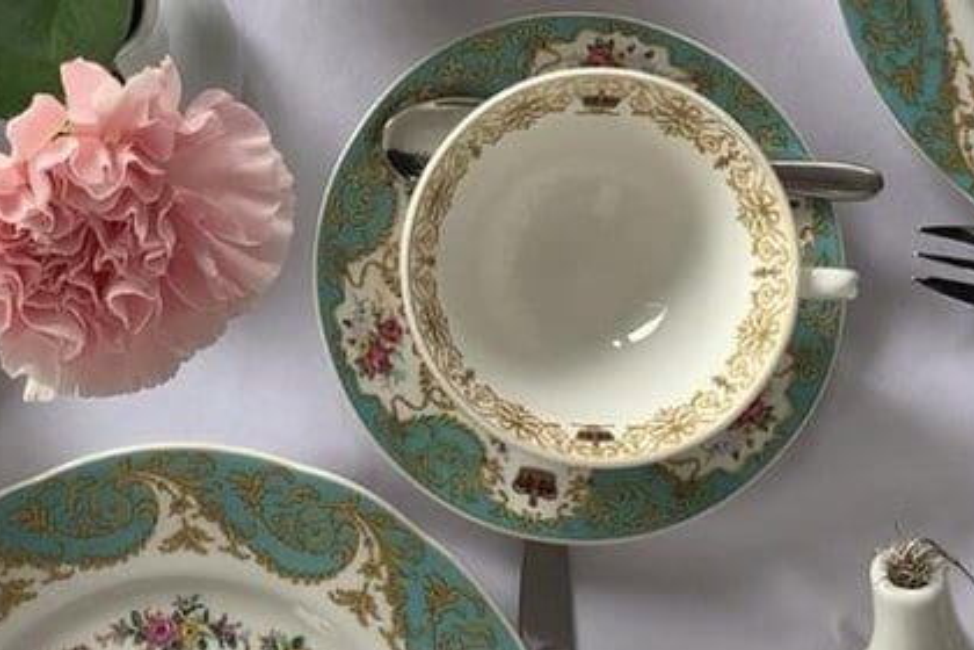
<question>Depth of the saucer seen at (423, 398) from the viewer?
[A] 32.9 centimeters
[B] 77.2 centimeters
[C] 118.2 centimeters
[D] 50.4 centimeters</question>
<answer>B</answer>
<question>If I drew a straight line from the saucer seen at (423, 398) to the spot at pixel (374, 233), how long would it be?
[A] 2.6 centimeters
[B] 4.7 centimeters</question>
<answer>B</answer>
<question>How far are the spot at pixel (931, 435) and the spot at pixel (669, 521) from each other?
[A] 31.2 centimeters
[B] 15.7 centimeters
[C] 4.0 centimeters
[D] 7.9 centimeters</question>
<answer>D</answer>
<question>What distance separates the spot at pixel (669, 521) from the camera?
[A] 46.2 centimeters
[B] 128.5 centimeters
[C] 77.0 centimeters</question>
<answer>C</answer>
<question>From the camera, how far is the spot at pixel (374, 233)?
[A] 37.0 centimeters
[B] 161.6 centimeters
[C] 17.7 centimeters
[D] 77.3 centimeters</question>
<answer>D</answer>
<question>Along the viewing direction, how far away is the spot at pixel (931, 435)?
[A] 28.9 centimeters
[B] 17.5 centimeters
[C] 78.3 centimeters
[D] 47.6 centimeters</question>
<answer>C</answer>
